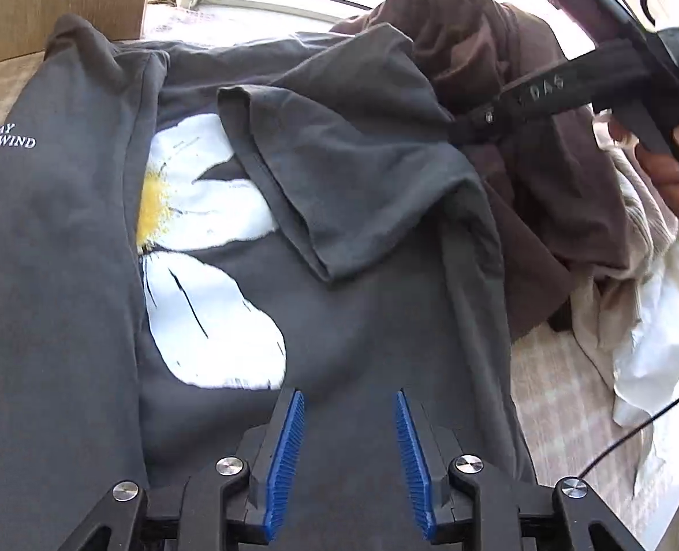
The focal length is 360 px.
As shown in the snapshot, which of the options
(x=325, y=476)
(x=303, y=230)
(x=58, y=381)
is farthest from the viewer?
(x=303, y=230)

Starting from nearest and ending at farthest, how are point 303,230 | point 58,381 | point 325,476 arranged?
point 58,381 → point 325,476 → point 303,230

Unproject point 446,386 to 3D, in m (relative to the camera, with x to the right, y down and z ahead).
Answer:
(0.057, 0.059, 0.179)

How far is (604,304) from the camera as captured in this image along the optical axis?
273 mm

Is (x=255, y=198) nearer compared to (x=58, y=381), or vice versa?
(x=58, y=381)

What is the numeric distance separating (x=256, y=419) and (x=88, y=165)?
6.16 inches

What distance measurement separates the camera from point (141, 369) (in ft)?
0.435

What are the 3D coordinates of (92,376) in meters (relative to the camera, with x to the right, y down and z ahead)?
(-0.100, 0.038, 0.114)

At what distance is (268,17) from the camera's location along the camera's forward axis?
1.024 ft

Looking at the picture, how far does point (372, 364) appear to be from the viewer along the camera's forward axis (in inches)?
6.76

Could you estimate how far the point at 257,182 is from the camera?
19.6cm

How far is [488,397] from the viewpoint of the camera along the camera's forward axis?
0.174m

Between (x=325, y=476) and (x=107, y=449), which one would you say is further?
(x=325, y=476)

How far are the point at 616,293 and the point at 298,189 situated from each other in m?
0.303

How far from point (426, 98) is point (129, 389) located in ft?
0.821

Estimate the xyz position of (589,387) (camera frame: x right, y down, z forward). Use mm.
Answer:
(230, 99, 257)

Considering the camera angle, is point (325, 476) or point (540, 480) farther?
point (540, 480)

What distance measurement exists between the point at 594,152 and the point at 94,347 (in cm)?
32.0

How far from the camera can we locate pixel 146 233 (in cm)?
16.1

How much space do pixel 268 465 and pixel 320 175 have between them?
17.1 cm

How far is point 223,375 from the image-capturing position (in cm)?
14.5

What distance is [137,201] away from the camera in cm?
16.2

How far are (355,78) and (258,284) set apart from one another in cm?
16.4
